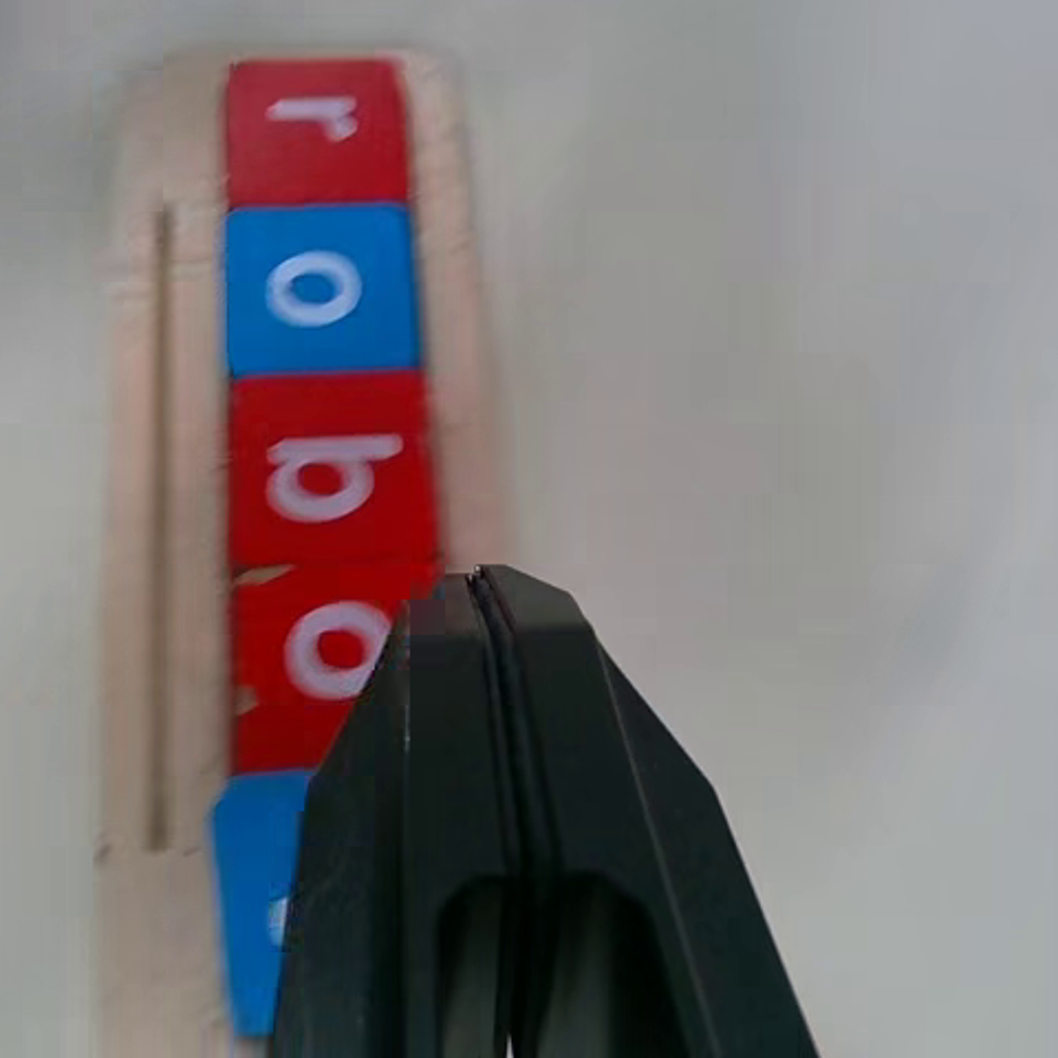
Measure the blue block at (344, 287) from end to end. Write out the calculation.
Physical span ≈ 3.1 cm
Endpoints: (225, 293), (412, 284)
Apparent span = √((412 − 225)² + (293 − 284)²) = 187 px
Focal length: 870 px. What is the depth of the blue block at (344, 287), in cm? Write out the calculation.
Distance from the camera = focal length × physical span / apparent span = 870 × 3.1 / 187 = 14.4 cm
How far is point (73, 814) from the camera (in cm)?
12.3
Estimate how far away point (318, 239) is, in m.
0.149
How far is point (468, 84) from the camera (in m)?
0.167
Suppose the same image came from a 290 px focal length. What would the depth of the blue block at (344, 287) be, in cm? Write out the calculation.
Distance from the camera = focal length × physical span / apparent span = 290 × 3.1 / 187 = 4.8 cm
